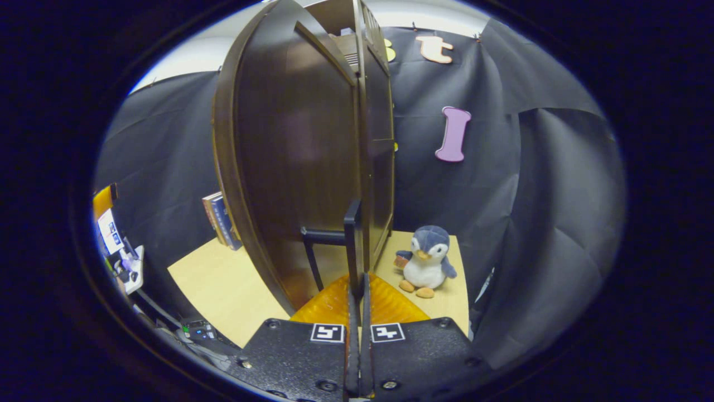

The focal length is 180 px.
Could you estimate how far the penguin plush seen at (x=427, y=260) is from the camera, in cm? 21.5cm
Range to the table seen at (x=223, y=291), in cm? 24.6cm
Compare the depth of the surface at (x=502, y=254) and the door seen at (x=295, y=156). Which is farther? the surface at (x=502, y=254)
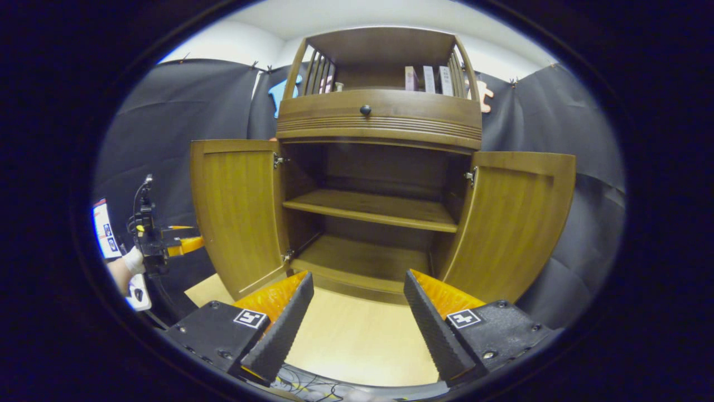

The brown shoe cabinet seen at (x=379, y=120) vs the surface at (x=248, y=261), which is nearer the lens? the brown shoe cabinet seen at (x=379, y=120)
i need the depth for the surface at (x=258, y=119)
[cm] 99.9cm
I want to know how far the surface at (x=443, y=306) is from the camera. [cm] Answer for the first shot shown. 20.0cm
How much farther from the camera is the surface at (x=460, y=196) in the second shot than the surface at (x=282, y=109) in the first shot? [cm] 37.0cm
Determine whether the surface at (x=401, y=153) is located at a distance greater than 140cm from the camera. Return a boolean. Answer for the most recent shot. false
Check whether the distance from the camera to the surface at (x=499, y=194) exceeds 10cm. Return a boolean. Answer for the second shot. true
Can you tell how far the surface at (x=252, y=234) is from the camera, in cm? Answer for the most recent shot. 46.4cm
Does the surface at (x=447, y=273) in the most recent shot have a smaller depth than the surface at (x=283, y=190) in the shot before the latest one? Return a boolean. false
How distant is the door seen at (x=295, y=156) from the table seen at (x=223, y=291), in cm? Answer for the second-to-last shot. 36.2cm
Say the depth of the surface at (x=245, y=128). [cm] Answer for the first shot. 6.6cm
